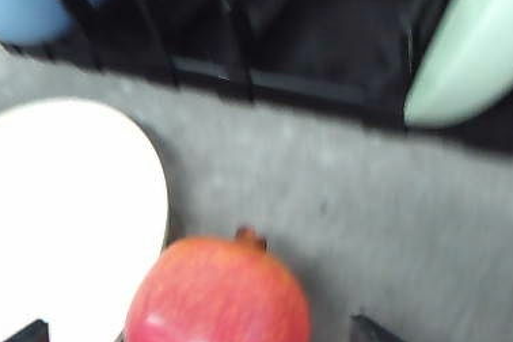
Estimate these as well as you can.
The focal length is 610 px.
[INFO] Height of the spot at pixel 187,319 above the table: 71mm
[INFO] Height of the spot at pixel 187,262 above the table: 70mm
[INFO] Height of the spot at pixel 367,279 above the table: 0mm
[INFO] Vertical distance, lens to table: 277mm
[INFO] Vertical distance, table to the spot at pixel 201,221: 0mm
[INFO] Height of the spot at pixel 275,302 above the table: 58mm
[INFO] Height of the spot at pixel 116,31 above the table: 17mm
